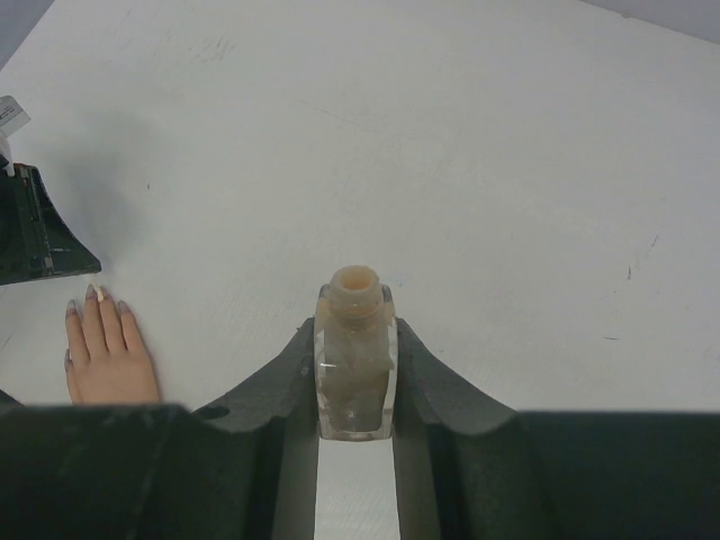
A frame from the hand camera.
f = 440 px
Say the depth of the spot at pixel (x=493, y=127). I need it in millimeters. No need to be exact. Depth: 481 millimetres.
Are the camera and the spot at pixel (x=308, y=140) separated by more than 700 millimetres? No.
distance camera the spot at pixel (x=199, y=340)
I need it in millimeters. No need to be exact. The camera is 460 millimetres from the spot at pixel (x=199, y=340).
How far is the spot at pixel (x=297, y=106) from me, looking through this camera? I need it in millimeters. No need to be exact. Looks like 515 millimetres.
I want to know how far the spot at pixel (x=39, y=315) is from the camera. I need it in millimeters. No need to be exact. 487 millimetres or so.
